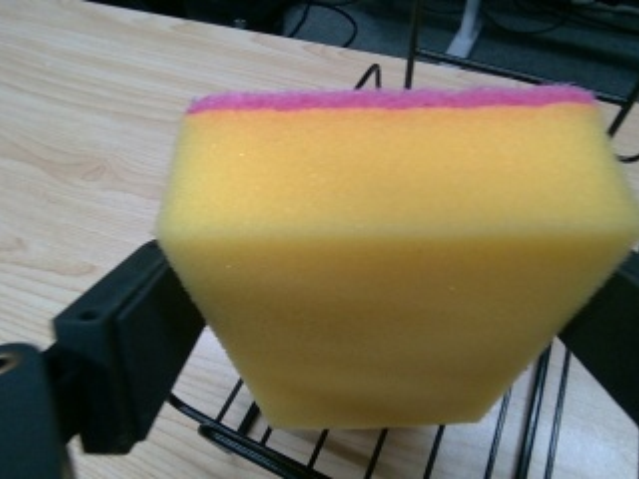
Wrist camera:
The yellow sponge at (400,250) is at a depth of 51 mm.
The spot at (152,368) and the spot at (214,370) differ in depth, and the closer of them is the spot at (152,368).
A string stretched from the yellow sponge at (400,250) to the spot at (470,54) would measure 1624 mm.
Of the spot at (106,206) and the spot at (470,54), the more remote from the camera is the spot at (470,54).
Of the two, the spot at (76,30) and the spot at (382,400), the one nearest the camera is the spot at (382,400).
The distance of the spot at (76,30) from the spot at (354,436) is about 397 mm.
Between the spot at (106,206) and the spot at (382,400), the distance is 218 mm.
Straight-line distance, the spot at (152,368) to the spot at (214,370): 129 mm.
